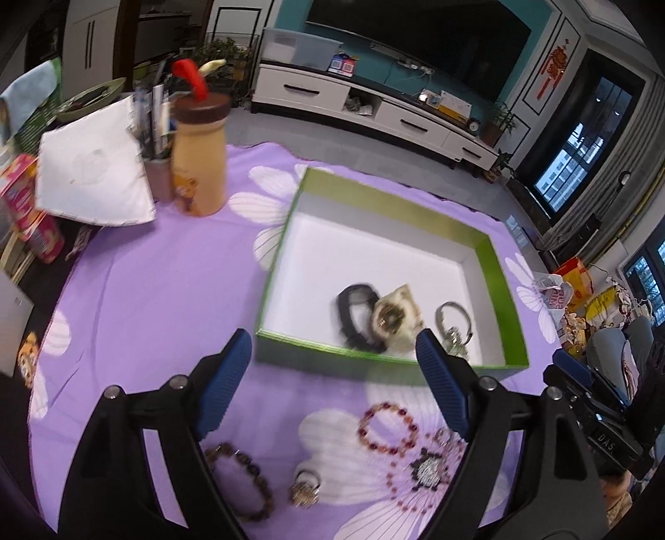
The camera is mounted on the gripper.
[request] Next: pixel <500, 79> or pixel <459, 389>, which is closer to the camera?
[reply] pixel <459, 389>
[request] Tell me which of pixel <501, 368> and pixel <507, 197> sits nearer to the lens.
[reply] pixel <501, 368>
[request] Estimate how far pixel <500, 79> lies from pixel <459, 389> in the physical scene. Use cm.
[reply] approx. 250.9 cm
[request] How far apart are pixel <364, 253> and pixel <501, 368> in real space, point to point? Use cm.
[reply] approx. 21.3 cm
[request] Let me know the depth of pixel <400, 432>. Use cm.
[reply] approx. 19.8 cm
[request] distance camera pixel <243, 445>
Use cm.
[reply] approx. 15.6 cm
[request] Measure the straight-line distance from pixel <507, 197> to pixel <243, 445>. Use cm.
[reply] approx. 289.5 cm
